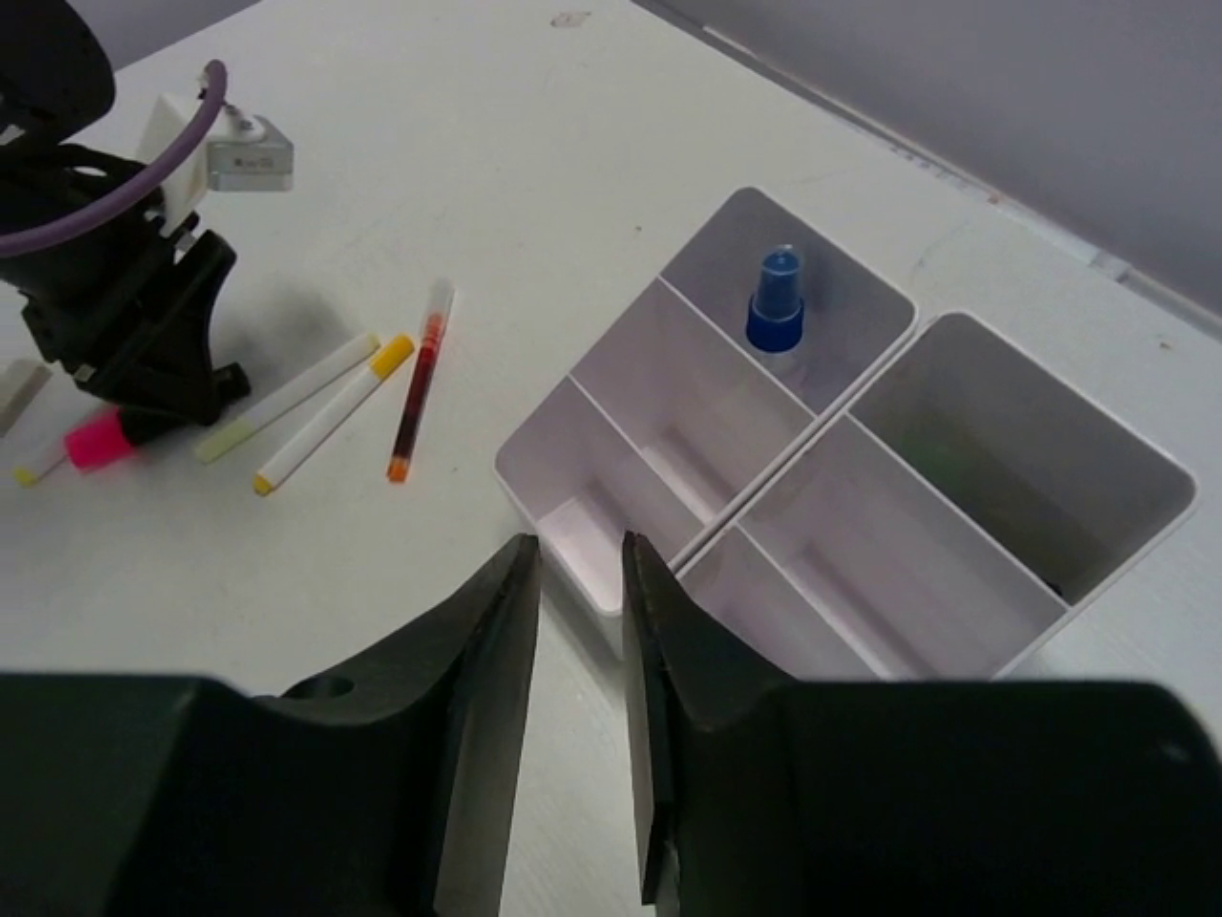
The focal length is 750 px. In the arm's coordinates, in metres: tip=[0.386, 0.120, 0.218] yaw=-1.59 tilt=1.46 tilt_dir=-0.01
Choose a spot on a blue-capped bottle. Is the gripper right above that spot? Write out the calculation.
Blue-capped bottle: at (774, 310)
Where the gripper would land: (646, 764)
Error right in the image ≈ 0.059 m
Error up in the image ≈ 0.141 m
Image right, in the arm's axes = (cos(yaw), sin(yaw)) = (cos(-1.59), sin(-1.59)) = (-0.019, -1.000)
Image up, in the arm's axes = (-sin(yaw), cos(yaw)) = (1.000, -0.019)
Move = error right × image right + error up × image up = 0.059 × (-0.019, -1.000) + 0.141 × (1.000, -0.019) = (0.140, -0.062) m
Goal = tip + move = (0.386, 0.120) + (0.140, -0.062) = (0.526, 0.058) m
Distance to move = √(0.140² + (-0.062)²) = 0.153 m
Lined up (within 0.02 m)? 0.153 ≥ 0.02, so no
